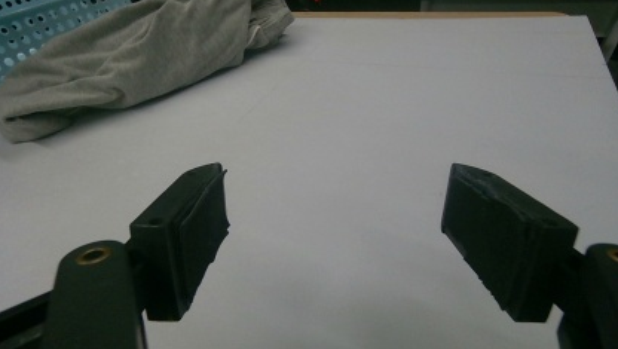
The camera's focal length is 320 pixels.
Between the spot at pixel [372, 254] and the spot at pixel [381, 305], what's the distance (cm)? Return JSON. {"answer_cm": 2.7}
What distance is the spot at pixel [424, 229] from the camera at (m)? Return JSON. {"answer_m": 0.171}
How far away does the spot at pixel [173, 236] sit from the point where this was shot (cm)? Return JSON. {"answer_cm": 6.7}
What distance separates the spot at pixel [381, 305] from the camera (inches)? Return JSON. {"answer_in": 5.6}
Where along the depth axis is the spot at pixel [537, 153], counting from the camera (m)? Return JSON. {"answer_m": 0.204}
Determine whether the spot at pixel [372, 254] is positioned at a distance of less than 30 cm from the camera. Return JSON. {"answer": true}
